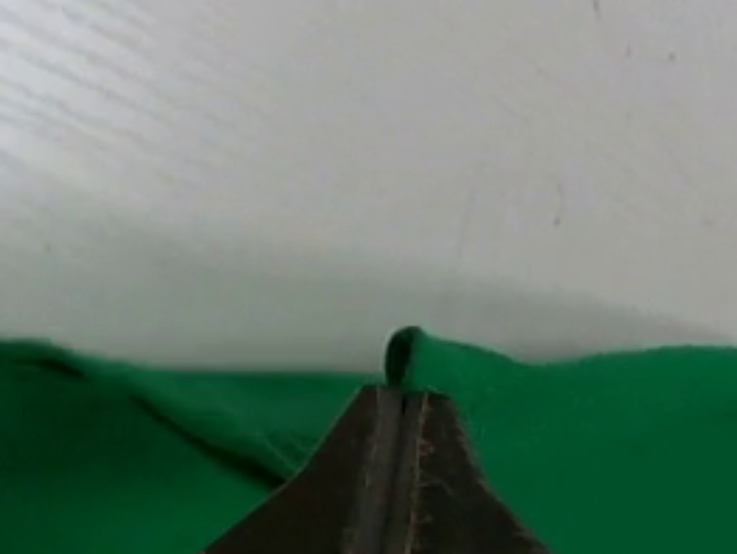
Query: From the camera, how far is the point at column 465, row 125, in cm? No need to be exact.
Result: 28 cm
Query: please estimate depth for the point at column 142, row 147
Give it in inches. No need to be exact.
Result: 9 in
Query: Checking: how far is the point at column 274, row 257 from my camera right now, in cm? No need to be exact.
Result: 25 cm
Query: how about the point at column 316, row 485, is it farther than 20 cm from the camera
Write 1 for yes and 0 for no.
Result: 0
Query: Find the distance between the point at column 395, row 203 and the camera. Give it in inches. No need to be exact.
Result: 10 in
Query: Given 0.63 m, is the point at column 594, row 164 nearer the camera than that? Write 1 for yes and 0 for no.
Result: 1
